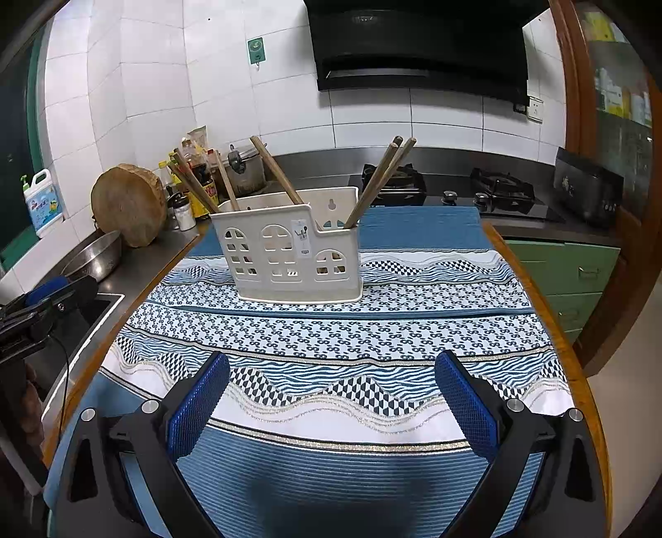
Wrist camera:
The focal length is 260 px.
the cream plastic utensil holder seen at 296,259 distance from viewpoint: 31.6 centimeters
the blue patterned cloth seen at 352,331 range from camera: 31.0 centimeters
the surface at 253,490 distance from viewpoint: 16.4 centimeters
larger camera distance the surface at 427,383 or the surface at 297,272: the surface at 297,272
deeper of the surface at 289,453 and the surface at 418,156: the surface at 418,156
